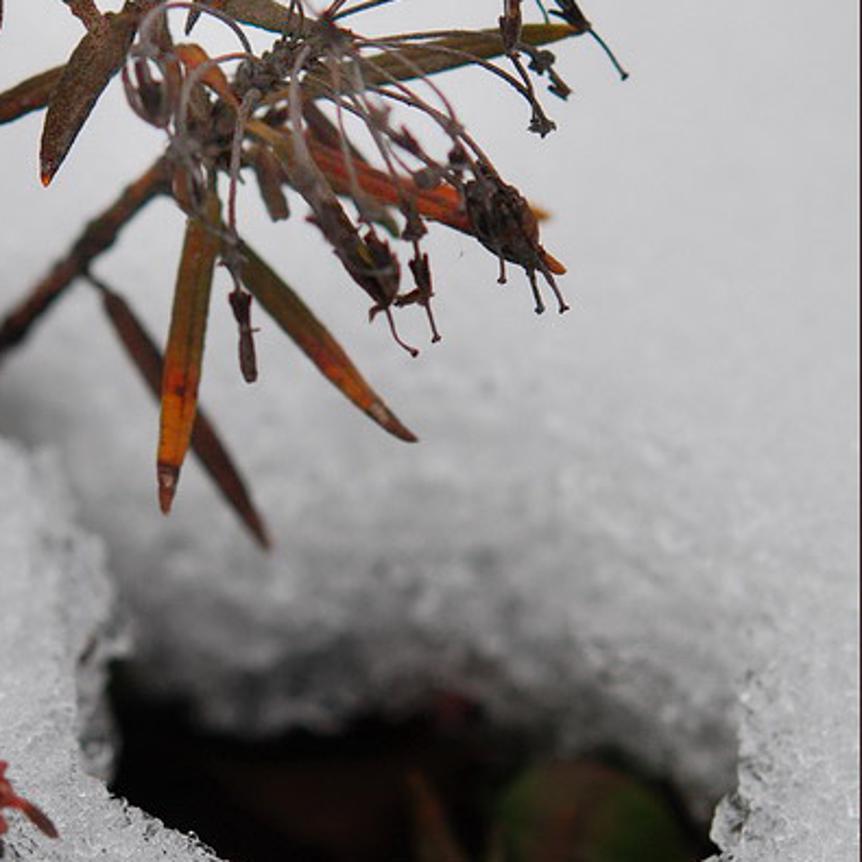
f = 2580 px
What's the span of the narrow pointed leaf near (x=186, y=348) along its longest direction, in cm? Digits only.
3
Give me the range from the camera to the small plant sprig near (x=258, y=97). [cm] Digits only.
25
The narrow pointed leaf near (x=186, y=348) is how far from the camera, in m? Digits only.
0.26
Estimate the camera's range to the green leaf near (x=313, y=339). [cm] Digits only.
27
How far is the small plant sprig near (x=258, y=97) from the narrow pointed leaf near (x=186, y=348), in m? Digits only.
0.03
